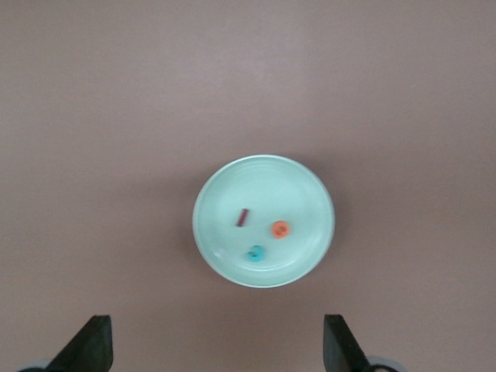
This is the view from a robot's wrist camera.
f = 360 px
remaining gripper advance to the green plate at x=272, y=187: 0.357 meters
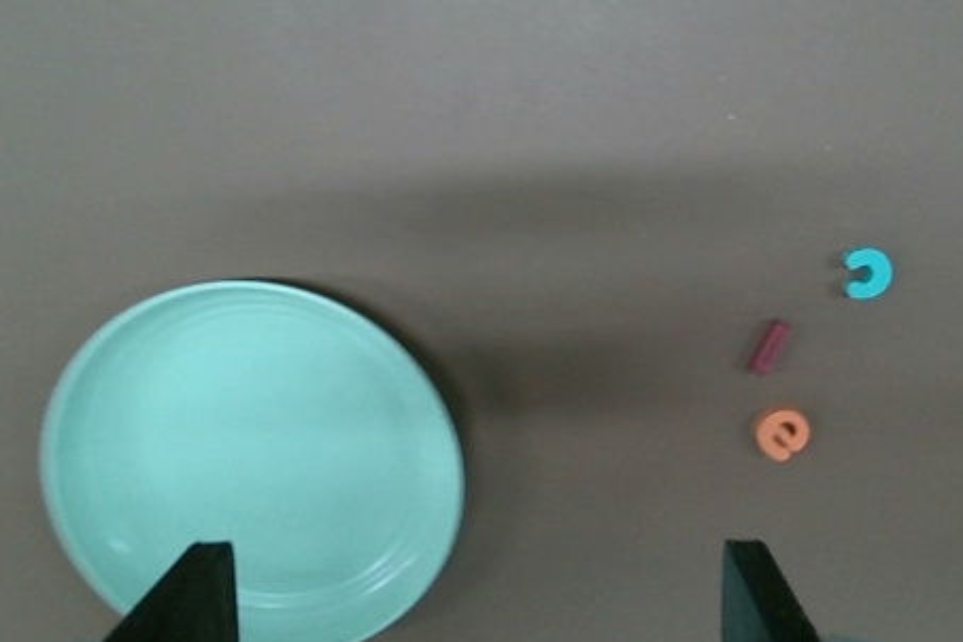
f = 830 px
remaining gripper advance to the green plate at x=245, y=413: 0.238 meters
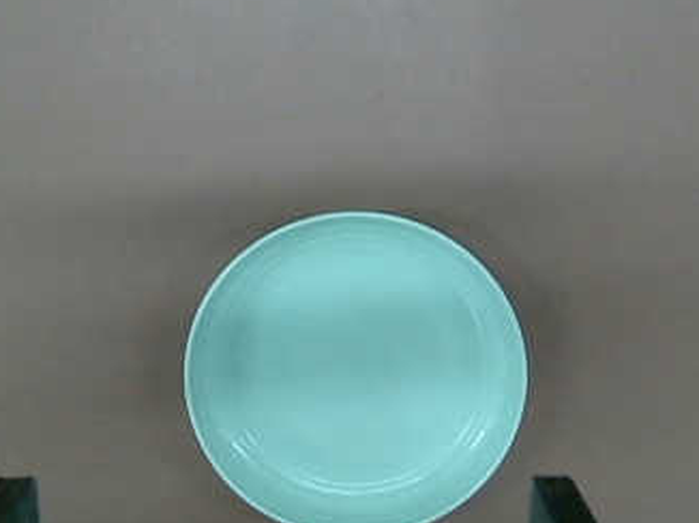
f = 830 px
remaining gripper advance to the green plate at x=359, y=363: 0.327 meters
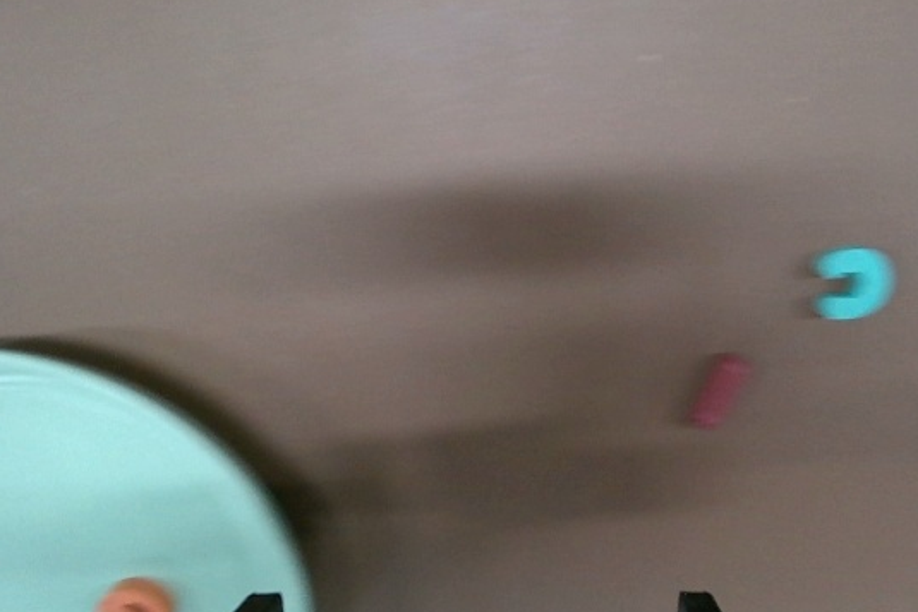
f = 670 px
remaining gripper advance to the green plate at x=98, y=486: 0.076 meters
